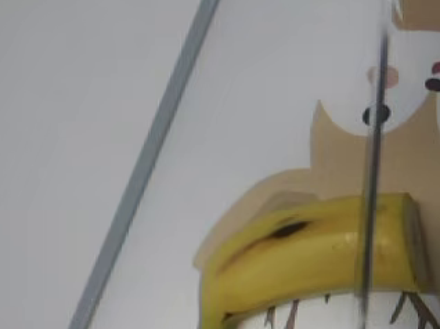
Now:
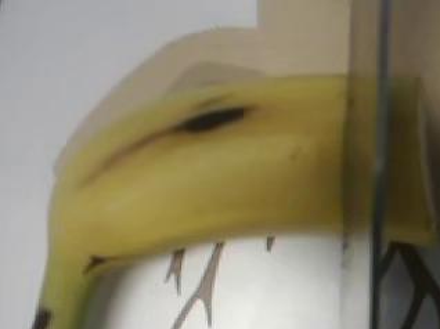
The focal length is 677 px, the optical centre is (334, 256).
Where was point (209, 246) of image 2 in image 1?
[290, 303]
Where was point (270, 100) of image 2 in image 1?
[321, 216]
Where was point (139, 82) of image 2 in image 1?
[242, 207]
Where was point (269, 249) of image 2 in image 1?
[326, 302]
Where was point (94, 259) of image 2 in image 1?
[226, 314]
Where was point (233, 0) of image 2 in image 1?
[295, 154]
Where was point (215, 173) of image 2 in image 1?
[292, 259]
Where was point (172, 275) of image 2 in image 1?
[268, 322]
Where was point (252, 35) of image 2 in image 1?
[308, 173]
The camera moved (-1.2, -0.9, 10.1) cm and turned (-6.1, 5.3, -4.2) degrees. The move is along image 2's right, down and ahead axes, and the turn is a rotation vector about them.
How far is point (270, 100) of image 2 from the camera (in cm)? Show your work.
Same point in image 1: (321, 216)
Lens distortion: small
With the camera's turn undone = (321, 216) rotated by (6.1, -5.3, 4.2) degrees = (263, 139)
Disparity in y = 139 − 100 = 39 px
Pixels from centre = 139 − 256 = -117 px
Depth = (focal length × move down − pixels from centre × move ahead) / disparity = (677 × (-0.9) − (-117) × 10.1) / 39 = (-609.3 − (-1181.7)) / 39 = 572.4 / 39 = 14.7 cm
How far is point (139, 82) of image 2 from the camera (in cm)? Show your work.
Same point in image 1: (242, 207)
Lens distortion: small
With the camera's turn undone = (242, 207) rotated by (6.1, -5.3, 4.2) degrees = (182, 123)
Disparity in x = 182 − 139 = 43 px
Pixels from centre = 182 − 334 = -152 px
Depth = (focal length × move right − pixels from centre × move ahead) / disparity = (677 × (-1.2) − (-152) × 10.1) / 43 = (-812.4 − (-1535.2)) / 43 = 722.8 / 43 = 16.8 cm
